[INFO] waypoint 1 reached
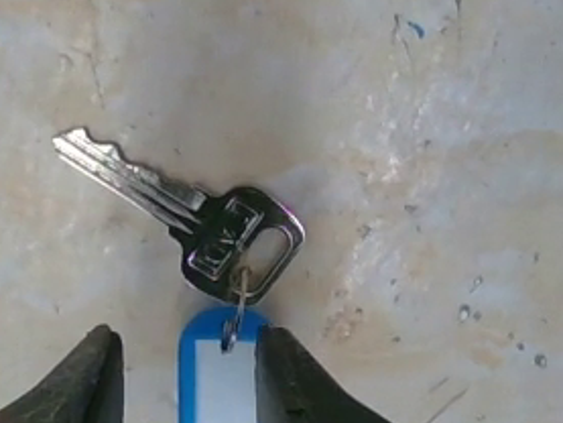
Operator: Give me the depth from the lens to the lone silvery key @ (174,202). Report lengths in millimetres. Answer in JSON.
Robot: {"estimate_mm": 160}
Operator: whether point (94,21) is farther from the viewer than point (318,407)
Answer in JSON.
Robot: {"estimate": true}
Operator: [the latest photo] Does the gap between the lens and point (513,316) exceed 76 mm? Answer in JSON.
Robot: {"estimate": true}
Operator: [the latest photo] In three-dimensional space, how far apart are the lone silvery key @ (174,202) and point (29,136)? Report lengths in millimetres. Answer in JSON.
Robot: {"estimate_mm": 31}
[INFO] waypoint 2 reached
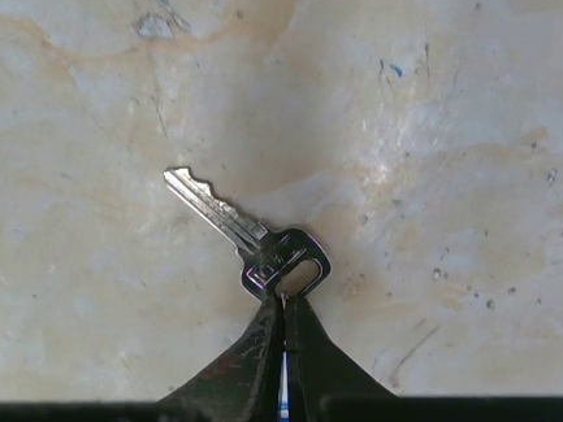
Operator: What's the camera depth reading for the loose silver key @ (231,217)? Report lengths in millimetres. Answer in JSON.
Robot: {"estimate_mm": 142}
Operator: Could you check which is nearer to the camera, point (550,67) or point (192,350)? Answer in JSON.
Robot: {"estimate": "point (550,67)"}
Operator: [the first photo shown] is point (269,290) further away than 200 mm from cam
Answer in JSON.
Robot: {"estimate": false}
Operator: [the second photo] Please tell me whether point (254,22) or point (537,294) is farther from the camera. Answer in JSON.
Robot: {"estimate": "point (537,294)"}
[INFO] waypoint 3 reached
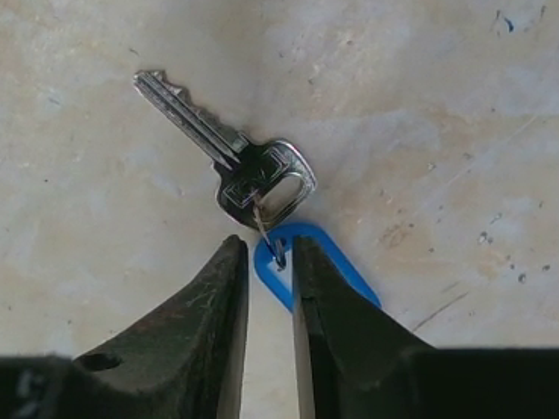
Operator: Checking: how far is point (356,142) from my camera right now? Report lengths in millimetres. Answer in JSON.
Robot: {"estimate_mm": 152}
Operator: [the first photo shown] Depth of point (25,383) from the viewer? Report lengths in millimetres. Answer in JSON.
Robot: {"estimate_mm": 173}
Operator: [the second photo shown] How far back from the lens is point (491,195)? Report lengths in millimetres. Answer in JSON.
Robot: {"estimate_mm": 140}
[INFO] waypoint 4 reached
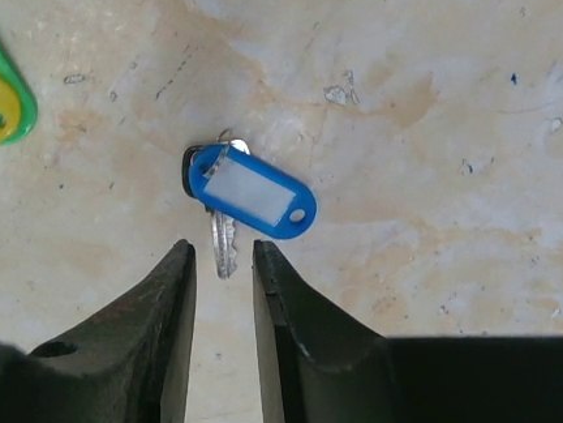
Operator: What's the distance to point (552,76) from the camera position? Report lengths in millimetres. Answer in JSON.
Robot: {"estimate_mm": 185}
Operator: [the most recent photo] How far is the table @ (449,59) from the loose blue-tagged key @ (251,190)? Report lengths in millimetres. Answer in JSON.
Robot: {"estimate_mm": 81}
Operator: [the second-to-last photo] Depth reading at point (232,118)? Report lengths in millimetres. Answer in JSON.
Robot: {"estimate_mm": 146}
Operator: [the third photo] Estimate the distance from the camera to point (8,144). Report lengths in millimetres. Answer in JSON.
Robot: {"estimate_mm": 143}
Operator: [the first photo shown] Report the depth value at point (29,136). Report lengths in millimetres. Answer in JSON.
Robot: {"estimate_mm": 154}
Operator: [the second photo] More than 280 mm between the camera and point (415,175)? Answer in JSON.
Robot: {"estimate": false}
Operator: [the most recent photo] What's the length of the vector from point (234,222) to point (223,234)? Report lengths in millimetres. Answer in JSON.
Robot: {"estimate_mm": 6}
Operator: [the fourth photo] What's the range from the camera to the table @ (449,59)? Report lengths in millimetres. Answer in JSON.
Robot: {"estimate_mm": 176}
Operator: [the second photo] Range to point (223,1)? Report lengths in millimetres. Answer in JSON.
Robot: {"estimate_mm": 122}
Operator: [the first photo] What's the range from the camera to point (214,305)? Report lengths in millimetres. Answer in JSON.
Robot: {"estimate_mm": 168}
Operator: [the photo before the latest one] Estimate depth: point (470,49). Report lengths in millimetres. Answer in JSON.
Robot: {"estimate_mm": 143}
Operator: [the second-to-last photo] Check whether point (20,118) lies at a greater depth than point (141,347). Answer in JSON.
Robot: {"estimate": true}
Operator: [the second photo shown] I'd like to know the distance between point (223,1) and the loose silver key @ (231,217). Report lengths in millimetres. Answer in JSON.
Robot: {"estimate_mm": 55}
